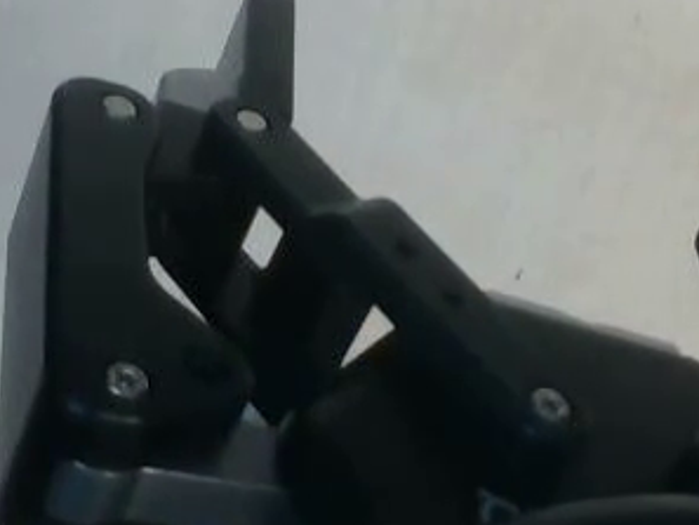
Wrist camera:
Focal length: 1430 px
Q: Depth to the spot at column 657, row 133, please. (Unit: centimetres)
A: Looks like 45.0cm.
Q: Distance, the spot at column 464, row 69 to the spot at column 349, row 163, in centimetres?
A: I'd say 4.6cm.
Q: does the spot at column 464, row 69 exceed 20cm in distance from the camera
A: yes
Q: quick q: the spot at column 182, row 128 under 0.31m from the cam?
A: yes
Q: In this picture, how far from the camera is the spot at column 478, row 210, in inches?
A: Around 18.2in.
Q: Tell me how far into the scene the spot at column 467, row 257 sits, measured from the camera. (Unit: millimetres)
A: 473mm from the camera.
